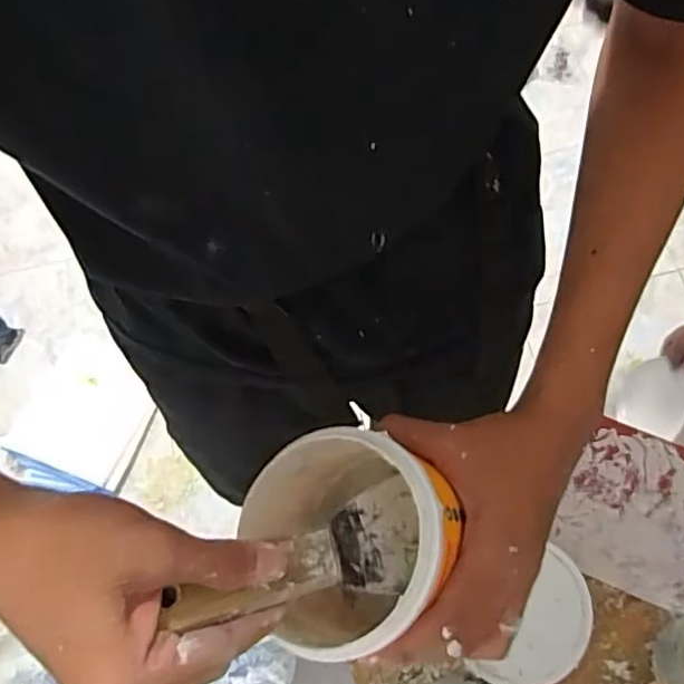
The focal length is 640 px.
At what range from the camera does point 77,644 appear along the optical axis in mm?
255

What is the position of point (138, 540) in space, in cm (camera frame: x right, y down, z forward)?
(-7.9, 7.9, 26.7)

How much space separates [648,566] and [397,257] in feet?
1.16

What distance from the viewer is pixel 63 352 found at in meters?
1.53

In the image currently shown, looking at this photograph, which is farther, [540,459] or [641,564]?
[641,564]

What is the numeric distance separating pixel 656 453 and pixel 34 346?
139.8 centimetres

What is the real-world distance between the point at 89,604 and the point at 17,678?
122.3 centimetres

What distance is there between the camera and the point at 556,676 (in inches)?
19.05

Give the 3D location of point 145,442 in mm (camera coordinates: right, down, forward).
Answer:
(-407, 213, 1425)

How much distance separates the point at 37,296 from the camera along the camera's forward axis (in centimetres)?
161.3

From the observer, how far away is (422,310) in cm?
39.6

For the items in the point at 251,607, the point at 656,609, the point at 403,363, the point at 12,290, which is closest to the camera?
the point at 251,607

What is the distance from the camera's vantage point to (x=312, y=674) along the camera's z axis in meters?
1.22

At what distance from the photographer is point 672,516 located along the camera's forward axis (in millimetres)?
516

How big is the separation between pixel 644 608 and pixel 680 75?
1.332 ft

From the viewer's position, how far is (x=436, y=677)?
501mm

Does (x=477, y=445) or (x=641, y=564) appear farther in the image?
(x=641, y=564)

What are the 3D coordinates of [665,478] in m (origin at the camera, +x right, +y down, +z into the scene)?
(0.282, 0.118, 0.528)

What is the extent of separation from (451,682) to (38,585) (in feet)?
1.18

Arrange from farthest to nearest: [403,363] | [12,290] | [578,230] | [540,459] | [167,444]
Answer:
[12,290] > [167,444] > [403,363] > [578,230] > [540,459]

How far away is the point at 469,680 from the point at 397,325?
0.987ft

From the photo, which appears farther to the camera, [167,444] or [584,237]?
[167,444]

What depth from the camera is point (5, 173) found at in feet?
5.80
